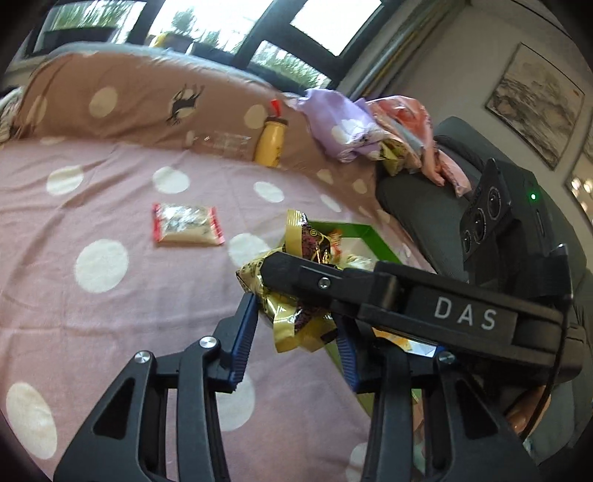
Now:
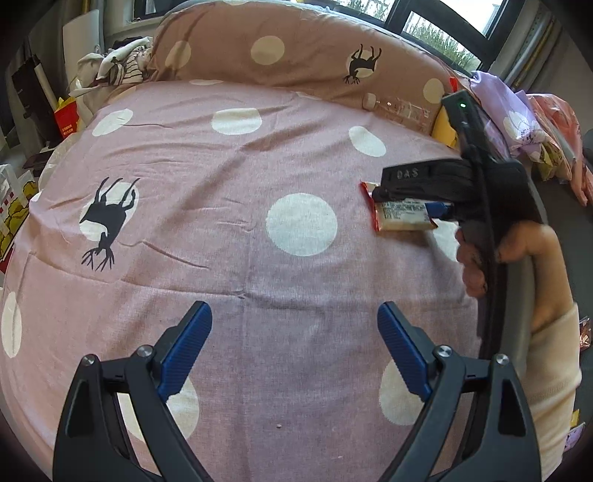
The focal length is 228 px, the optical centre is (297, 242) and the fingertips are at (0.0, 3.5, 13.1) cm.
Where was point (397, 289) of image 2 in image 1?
[183, 308]
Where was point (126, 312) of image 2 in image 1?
out of view
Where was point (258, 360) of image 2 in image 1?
[78, 378]
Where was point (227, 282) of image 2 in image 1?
[52, 319]
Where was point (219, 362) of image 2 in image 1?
[55, 382]
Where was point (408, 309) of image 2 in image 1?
[192, 325]
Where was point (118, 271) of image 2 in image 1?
out of view
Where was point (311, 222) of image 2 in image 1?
[107, 263]
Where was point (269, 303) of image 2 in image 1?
[78, 332]
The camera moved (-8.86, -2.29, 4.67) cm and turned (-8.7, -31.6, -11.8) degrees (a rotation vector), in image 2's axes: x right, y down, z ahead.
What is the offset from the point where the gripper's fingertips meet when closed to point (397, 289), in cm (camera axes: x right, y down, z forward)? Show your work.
In image 1: (183, 308)
Lens distortion: too large to triangulate
Depth ≈ 19.1 cm
Right of the camera ≈ 9.2 cm
Down from the camera ≈ 4.3 cm
Offset = (right, down, depth) - fingertips = (9.2, 4.3, 19.1) - (0.0, 3.5, 13.1) = (9.2, 0.8, 6.0) cm
Would closing now pinch that exact spot? no
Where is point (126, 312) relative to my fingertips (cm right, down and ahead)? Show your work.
In image 1: out of view, so can't triangulate
Depth ≈ 12.5 cm
Right of the camera ≈ -12.4 cm
Down from the camera ≈ 5.0 cm
Offset = (right, down, depth) - fingertips = (-12.4, 5.0, 12.5) - (0.0, 3.5, 13.1) = (-12.4, 1.5, -0.6) cm
Would closing now pinch that exact spot? no
